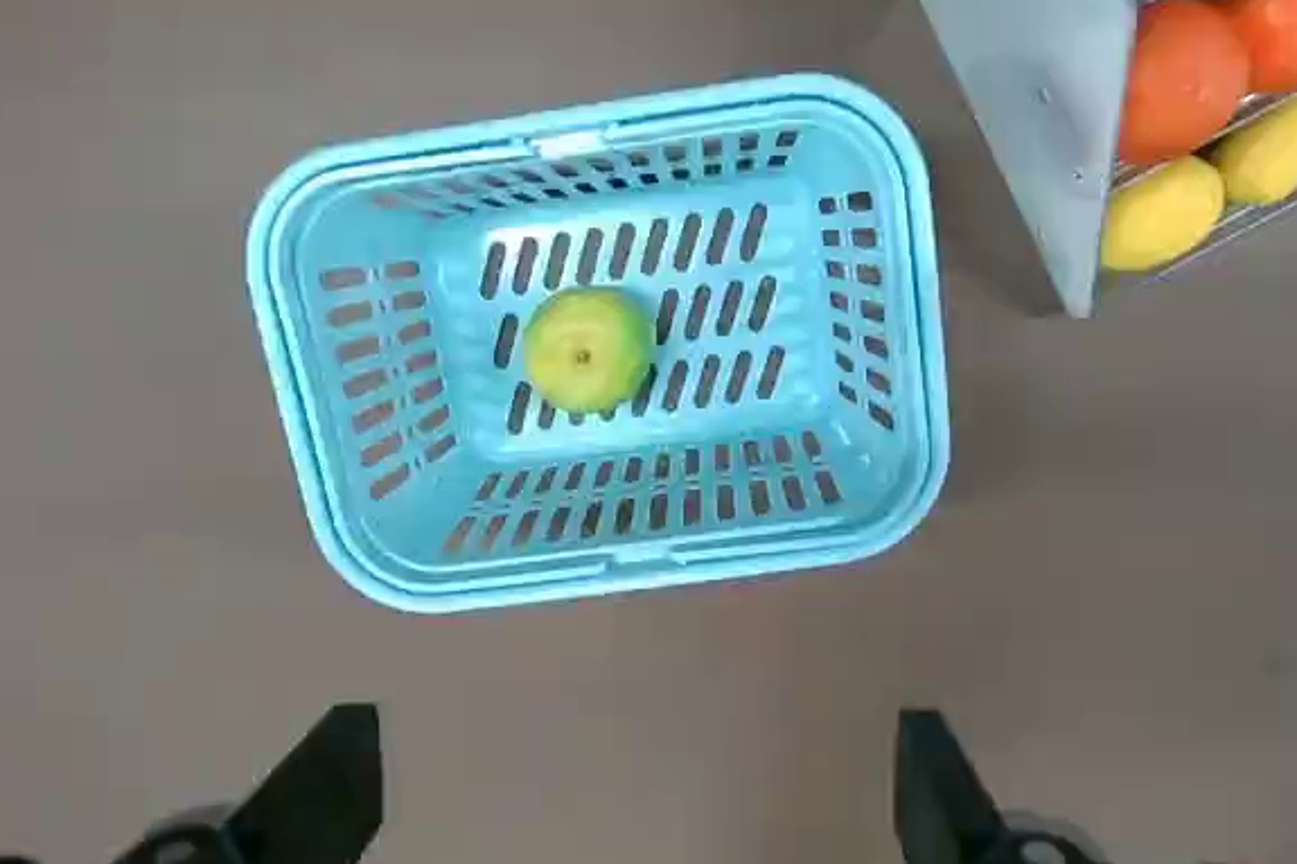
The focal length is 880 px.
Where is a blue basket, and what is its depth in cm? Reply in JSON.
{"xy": [759, 210], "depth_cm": 57.3}
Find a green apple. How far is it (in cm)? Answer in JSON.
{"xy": [587, 341], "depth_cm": 52.8}
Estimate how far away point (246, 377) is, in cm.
60.3
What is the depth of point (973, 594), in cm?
63.5
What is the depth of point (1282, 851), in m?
0.682
